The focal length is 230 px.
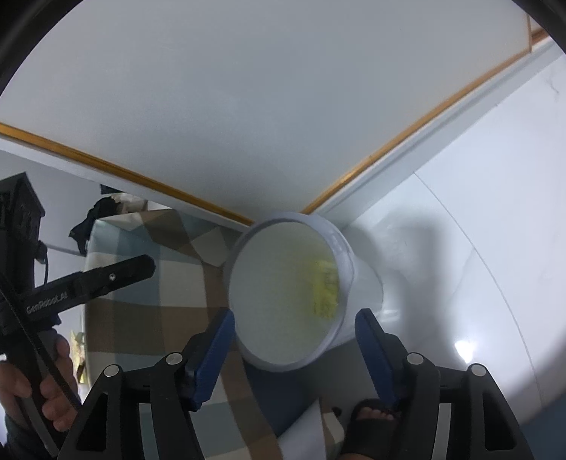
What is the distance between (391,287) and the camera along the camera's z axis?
0.38 meters

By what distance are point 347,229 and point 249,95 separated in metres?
0.34

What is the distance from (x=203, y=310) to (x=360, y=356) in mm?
305

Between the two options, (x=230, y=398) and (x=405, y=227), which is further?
(x=405, y=227)

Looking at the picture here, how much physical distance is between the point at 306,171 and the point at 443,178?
27.8 centimetres

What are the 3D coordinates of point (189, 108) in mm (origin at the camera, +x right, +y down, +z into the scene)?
(-92, -120, 191)

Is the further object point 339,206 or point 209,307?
point 339,206

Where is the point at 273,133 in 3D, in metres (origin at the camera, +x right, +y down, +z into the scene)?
(-0.011, -0.111, 0.252)

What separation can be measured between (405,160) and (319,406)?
449mm

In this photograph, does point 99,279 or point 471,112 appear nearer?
point 99,279

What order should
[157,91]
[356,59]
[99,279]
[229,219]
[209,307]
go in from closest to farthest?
[99,279], [157,91], [356,59], [209,307], [229,219]

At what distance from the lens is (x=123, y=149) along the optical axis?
7.47 inches

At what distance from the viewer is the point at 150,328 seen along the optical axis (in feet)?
0.70

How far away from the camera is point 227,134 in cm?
23.3

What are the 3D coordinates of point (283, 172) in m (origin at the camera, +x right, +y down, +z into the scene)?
(0.000, -0.076, 0.305)

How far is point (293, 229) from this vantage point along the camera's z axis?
317 mm

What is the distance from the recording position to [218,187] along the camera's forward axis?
0.28 meters

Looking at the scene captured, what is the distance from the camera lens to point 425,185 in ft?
1.26

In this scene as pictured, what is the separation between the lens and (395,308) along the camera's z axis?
0.36m

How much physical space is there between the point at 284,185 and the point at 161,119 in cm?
19.0

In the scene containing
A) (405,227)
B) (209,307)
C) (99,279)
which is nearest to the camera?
(99,279)

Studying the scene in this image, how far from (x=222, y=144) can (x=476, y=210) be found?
1.376 ft

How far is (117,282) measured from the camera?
131mm
